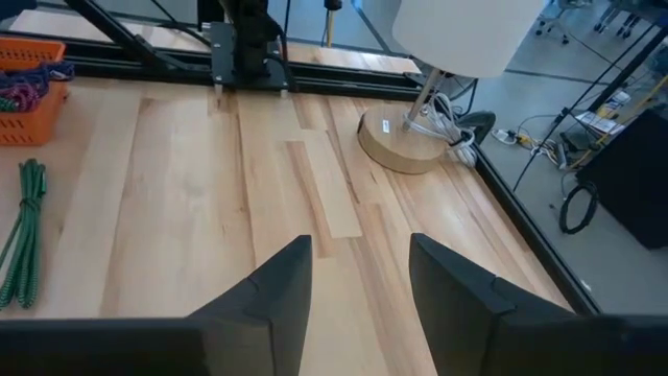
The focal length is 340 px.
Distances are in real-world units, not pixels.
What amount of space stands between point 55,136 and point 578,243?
2.227 meters

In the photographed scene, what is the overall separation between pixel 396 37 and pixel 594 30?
6396 mm

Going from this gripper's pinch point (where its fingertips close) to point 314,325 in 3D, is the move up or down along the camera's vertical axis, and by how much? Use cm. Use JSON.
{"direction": "down", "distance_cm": 11.5}

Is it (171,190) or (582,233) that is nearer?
(171,190)

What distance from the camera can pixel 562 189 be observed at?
7.059 ft

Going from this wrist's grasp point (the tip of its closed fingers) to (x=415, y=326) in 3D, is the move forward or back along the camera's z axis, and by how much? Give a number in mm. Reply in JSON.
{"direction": "forward", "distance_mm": 249}

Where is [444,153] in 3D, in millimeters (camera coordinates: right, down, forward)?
(179, -58, 536)

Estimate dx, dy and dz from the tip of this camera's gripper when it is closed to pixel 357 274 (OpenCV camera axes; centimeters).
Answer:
(1.9, 7.7, 27.5)

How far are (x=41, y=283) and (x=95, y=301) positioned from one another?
0.165ft

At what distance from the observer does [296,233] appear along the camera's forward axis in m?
0.401

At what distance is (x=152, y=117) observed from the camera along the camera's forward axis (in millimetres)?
475

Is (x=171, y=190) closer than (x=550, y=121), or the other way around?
(x=171, y=190)

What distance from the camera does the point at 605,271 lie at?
5.695 feet

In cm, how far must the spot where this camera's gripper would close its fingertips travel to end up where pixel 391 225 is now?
34.6

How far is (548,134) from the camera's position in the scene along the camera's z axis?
2584 mm

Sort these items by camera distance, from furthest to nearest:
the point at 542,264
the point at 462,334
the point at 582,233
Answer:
the point at 582,233
the point at 542,264
the point at 462,334

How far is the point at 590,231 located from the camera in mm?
1924

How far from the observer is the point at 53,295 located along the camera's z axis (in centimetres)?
29.5

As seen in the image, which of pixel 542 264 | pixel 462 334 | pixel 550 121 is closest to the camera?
pixel 462 334

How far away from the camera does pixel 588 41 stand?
4.725 m

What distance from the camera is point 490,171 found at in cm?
56.2

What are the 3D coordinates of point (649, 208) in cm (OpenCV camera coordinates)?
(179.3, 10.4, 189.1)

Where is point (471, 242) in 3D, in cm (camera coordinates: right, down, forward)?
(19.1, 7.2, 46.0)

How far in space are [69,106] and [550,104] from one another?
3506 millimetres

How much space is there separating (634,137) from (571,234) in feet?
2.317

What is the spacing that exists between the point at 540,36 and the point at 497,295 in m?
5.597

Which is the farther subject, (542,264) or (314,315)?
(542,264)
